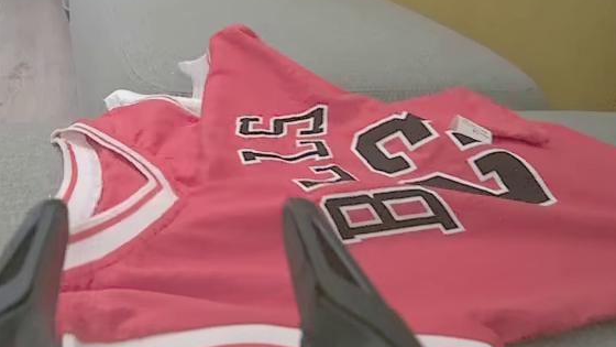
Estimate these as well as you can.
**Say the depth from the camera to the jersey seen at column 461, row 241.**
about 11.4 in

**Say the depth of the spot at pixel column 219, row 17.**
about 27.9 in

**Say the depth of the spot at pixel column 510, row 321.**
about 9.5 in

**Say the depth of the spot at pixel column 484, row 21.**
about 36.2 in

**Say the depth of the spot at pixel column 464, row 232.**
about 11.6 in

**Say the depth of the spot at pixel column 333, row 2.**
about 34.3 in

